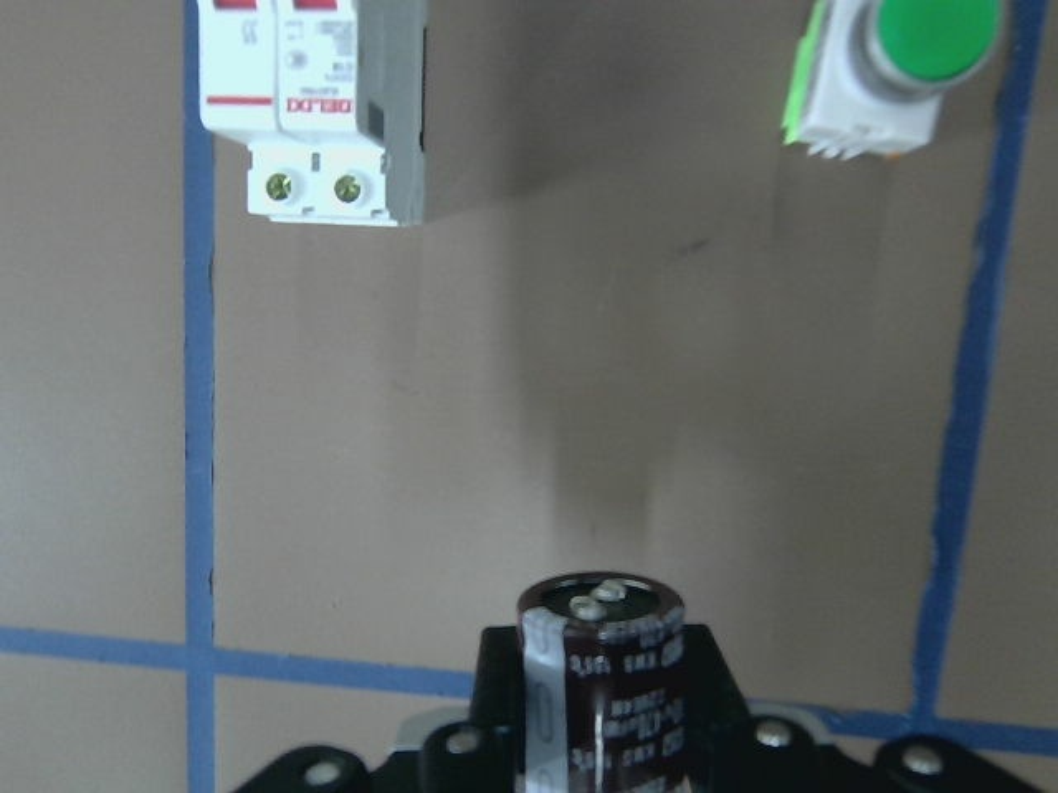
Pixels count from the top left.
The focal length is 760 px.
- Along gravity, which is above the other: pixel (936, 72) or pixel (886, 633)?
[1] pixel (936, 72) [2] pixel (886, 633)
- [1] pixel (936, 72)
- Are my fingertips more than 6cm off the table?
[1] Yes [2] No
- [1] Yes
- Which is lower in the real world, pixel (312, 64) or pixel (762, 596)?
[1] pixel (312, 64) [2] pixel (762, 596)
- [2] pixel (762, 596)
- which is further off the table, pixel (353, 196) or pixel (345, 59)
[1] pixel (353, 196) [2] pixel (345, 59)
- [2] pixel (345, 59)
